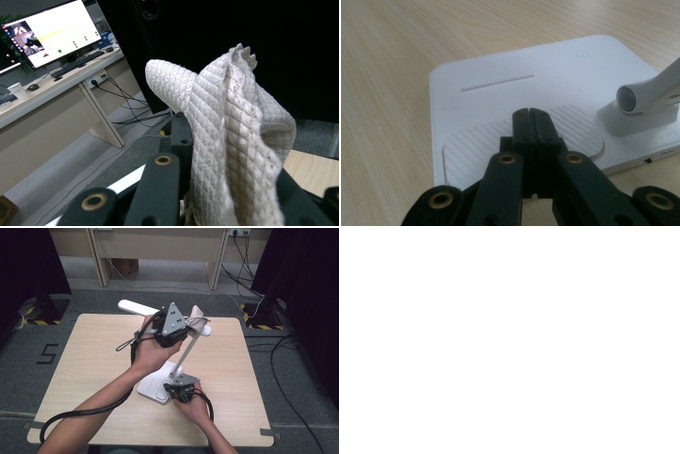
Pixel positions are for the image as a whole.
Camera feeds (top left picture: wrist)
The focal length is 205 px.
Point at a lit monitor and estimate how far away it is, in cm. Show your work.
Location: (49, 30)
Edge pixels: (13, 49), (89, 17)
Apparent size = sqrt((89 - 13)^2 + (49 - 17)^2) = 82 px
Actual size ≈ 62.1 cm
Distance = focal length * actual size / apparent size = 205 * 62.1 / 82 = 155.2 cm
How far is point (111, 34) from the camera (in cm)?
193.5
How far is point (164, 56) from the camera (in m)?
1.454
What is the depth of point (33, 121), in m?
1.320
